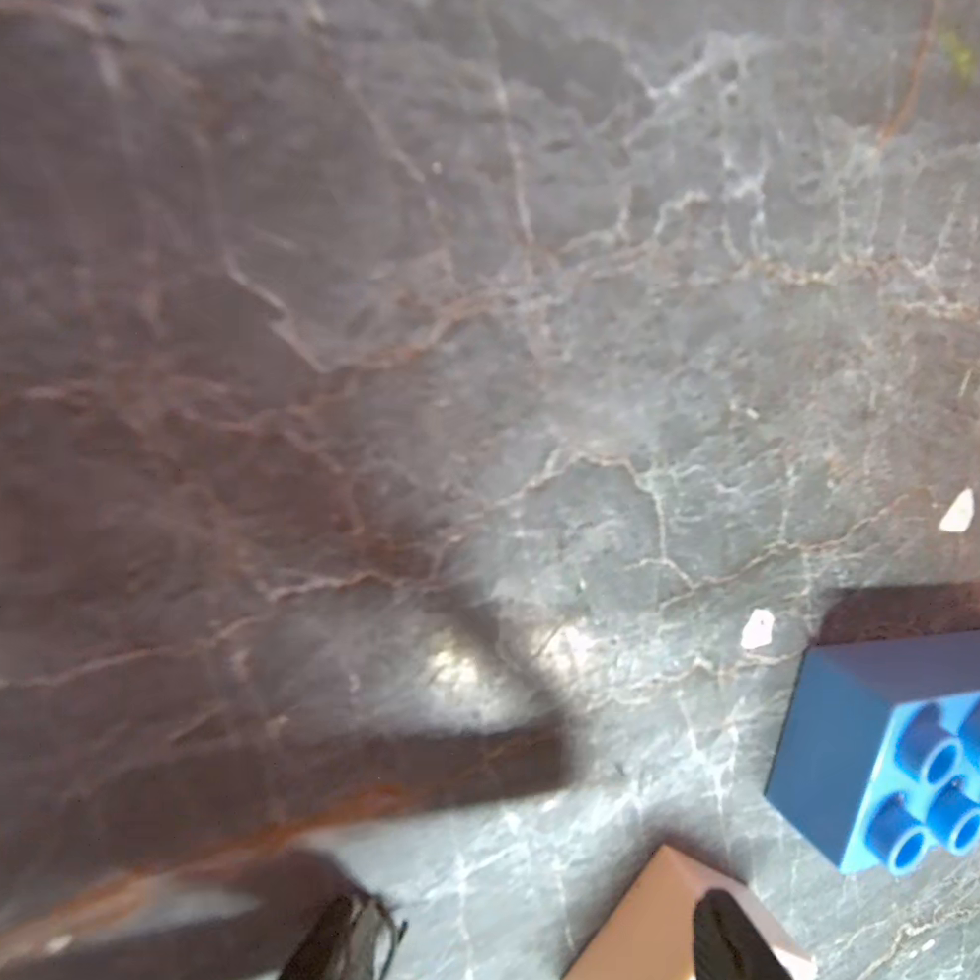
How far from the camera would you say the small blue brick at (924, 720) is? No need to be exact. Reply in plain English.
The depth is 11 cm.
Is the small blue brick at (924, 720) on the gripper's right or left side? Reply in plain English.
Right!
